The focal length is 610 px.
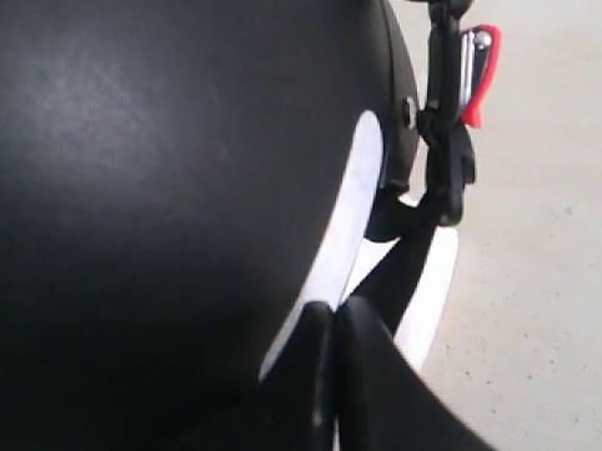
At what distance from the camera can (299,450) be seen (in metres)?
0.071

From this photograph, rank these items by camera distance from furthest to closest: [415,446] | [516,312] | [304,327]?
[516,312], [304,327], [415,446]

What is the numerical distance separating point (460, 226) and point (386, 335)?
1.110 ft

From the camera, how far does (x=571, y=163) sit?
400mm

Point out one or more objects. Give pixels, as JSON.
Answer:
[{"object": "strap", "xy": [405, 261]}]

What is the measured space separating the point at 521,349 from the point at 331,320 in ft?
1.041

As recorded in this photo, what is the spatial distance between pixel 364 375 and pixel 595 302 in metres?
0.335

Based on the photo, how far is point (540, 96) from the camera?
41.9cm

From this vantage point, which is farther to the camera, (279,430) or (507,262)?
(507,262)

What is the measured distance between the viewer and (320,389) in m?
0.086

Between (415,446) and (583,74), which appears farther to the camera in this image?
(583,74)

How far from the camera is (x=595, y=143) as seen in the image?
0.396m

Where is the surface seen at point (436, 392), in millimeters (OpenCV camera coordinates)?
(88, 108, 406)

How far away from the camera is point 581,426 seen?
14.32 inches

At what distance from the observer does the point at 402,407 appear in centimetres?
8.0

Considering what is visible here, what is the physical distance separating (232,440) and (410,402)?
2.3 cm

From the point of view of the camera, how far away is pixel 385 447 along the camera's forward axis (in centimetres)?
7.1

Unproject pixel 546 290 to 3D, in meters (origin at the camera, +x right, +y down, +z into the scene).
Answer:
(0.156, 0.041, 0.389)
